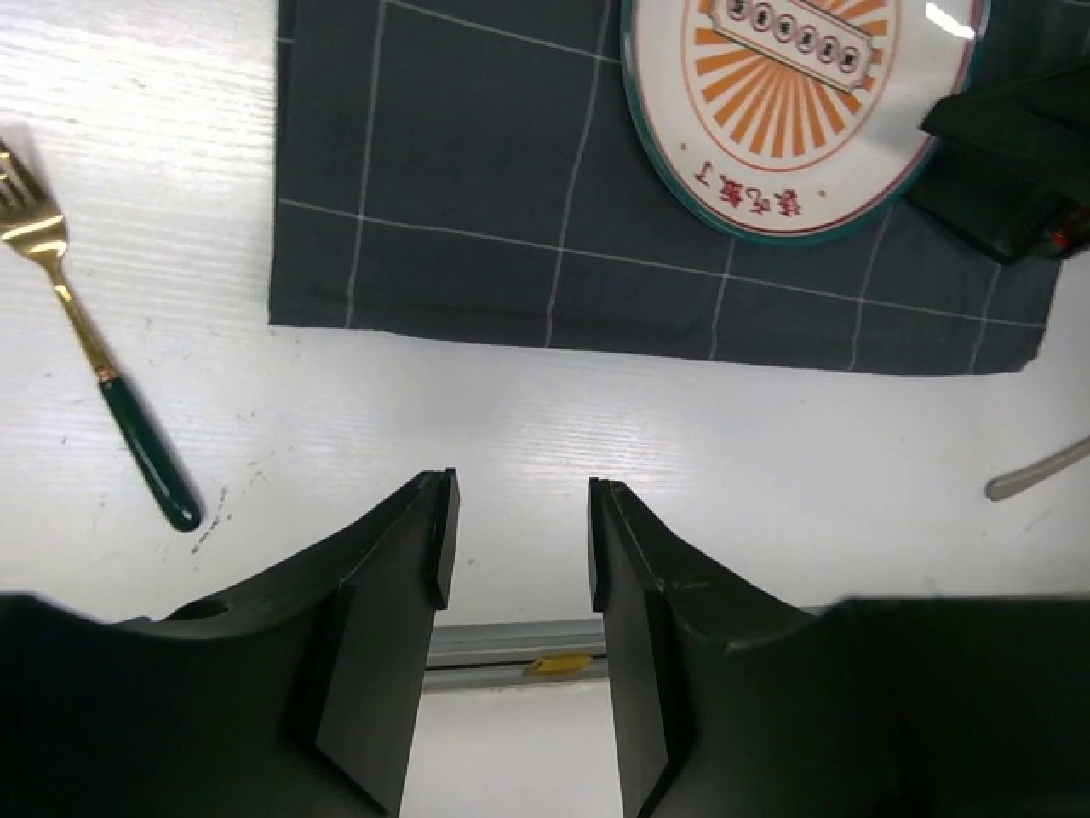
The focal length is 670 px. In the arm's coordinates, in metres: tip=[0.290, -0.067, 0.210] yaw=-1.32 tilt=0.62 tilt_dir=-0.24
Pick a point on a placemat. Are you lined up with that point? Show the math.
Placemat: at (470, 195)
Spot straight below the gripper: (406, 321)
Offset right in the picture: about 0.034 m
Offset up in the picture: about 0.058 m
Picture right, in the arm's axes = (cos(yaw), sin(yaw)) = (cos(-1.32), sin(-1.32)) = (0.248, -0.969)
Picture up, in the arm's axes = (-sin(yaw), cos(yaw)) = (0.969, 0.248)
Move = offset right * picture right + offset up * picture up = 0.034 * (0.248, -0.969) + 0.058 * (0.969, 0.248) = (0.065, -0.019) m
New position = tip + move = (0.290, -0.067) + (0.065, -0.019) = (0.355, -0.086) m
Length of the move = sqrt(0.065^2 + (-0.019)^2) = 0.068 m
Lined up (within 0.02 m)? 0.068 >= 0.02, so no
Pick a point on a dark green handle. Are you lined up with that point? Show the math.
Dark green handle: at (157, 464)
Spot straight below the gripper: (406, 321)
Offset right in the picture: about -0.120 m
Offset up in the picture: about -0.061 m
Picture right, in the arm's axes = (cos(yaw), sin(yaw)) = (cos(-1.32), sin(-1.32)) = (0.248, -0.969)
Picture up, in the arm's axes = (-sin(yaw), cos(yaw)) = (0.969, 0.248)
Move = offset right * picture right + offset up * picture up = -0.120 * (0.248, -0.969) + (-0.061) * (0.969, 0.248) = (-0.089, 0.101) m
New position = tip + move = (0.290, -0.067) + (-0.089, 0.101) = (0.201, 0.034) m
Length of the move = sqrt((-0.089)^2 + 0.101^2) = 0.135 m
Lined up (within 0.02 m)? 0.135 >= 0.02, so no
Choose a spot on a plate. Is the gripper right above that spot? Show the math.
Plate: at (777, 109)
Spot straight below the gripper: (406, 321)
Offset right in the picture: about 0.193 m
Offset up in the picture: about 0.099 m
Picture right, in the arm's axes = (cos(yaw), sin(yaw)) = (cos(-1.32), sin(-1.32)) = (0.248, -0.969)
Picture up, in the arm's axes = (-sin(yaw), cos(yaw)) = (0.969, 0.248)
Move = offset right * picture right + offset up * picture up = 0.193 * (0.248, -0.969) + 0.099 * (0.969, 0.248) = (0.144, -0.162) m
New position = tip + move = (0.290, -0.067) + (0.144, -0.162) = (0.434, -0.229) m
Length of the move = sqrt(0.144^2 + (-0.162)^2) = 0.217 m
Lined up (within 0.02 m)? 0.217 >= 0.02, so no
